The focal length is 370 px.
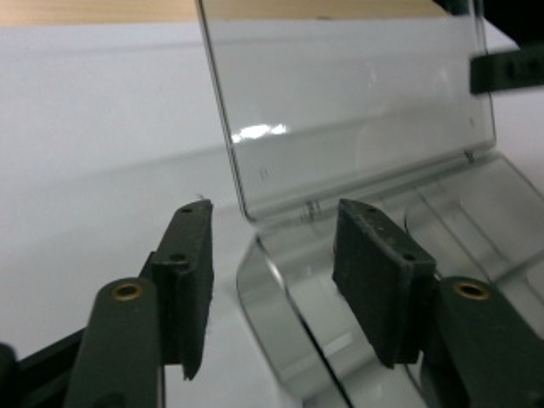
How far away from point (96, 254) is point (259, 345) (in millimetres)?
84

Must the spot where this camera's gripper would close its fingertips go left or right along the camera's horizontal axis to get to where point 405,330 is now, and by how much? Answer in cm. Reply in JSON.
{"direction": "right", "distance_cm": 2.4}

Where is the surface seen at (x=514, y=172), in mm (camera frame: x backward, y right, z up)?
(-318, 199, 26)

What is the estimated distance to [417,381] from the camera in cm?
17.6

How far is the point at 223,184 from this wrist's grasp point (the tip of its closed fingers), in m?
0.103

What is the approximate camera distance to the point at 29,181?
171mm

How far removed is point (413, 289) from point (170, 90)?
21.4 cm

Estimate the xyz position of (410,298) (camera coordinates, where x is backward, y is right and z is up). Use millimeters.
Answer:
(-72, 26, -18)

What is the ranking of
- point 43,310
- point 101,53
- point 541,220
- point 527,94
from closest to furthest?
point 43,310
point 101,53
point 541,220
point 527,94

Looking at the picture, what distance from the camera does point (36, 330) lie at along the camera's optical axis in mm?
136

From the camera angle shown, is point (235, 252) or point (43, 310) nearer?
point (43, 310)

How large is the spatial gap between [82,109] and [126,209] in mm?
75

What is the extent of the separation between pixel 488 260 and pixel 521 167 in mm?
129

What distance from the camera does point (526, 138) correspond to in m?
0.363

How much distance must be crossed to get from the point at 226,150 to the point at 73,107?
93 millimetres

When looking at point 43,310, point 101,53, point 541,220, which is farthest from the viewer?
point 541,220

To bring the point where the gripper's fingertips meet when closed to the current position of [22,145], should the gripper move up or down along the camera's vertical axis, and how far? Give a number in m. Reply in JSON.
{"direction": "up", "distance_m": 0.037}

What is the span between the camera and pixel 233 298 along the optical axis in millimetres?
172

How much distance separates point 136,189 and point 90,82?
8.7 cm

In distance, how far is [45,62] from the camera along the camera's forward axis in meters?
0.219

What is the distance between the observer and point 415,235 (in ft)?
0.767

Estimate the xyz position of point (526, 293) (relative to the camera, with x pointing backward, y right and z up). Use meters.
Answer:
(-0.237, 0.155, -0.055)

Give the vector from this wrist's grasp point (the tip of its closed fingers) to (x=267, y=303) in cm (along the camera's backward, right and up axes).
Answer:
(-6.2, -0.4, -4.1)

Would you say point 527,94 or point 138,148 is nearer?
point 138,148

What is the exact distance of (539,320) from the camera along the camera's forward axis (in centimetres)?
22.7

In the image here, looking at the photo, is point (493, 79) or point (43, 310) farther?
point (493, 79)

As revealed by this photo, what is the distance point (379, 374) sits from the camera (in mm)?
174
